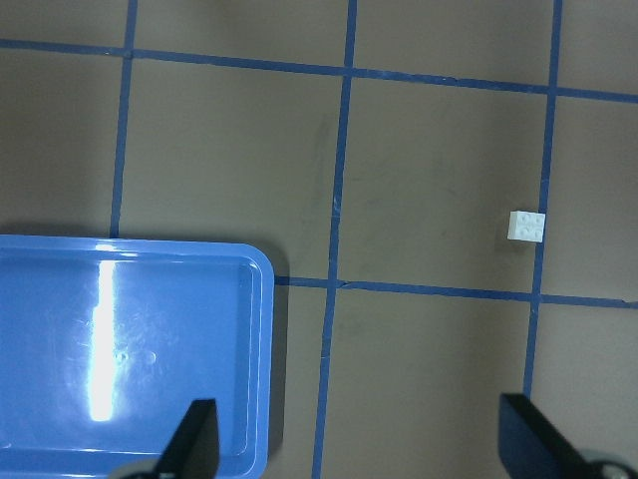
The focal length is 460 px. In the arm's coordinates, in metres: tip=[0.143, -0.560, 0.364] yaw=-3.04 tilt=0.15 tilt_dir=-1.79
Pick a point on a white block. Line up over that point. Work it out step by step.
White block: pixel (525, 225)
Going straight down, the gripper lands at: (318, 302)
Error right in the picture: about 0.235 m
Error up in the picture: about 0.082 m
Picture right, in the arm's axes = (cos(yaw), sin(yaw)) = (cos(-3.04), sin(-3.04)) = (-0.995, -0.101)
Picture up, in the arm's axes = (-sin(yaw), cos(yaw)) = (0.101, -0.995)
Move = error right * picture right + error up * picture up = 0.235 * (-0.995, -0.101) + 0.082 * (0.101, -0.995) = (-0.226, -0.105) m
Target = tip + move = (0.143, -0.560) + (-0.226, -0.105) = (-0.083, -0.665) m
Length of the move = sqrt((-0.226)^2 + (-0.105)^2) = 0.249 m
Lined up already (within 0.02 m)? 0.249 >= 0.02, so no
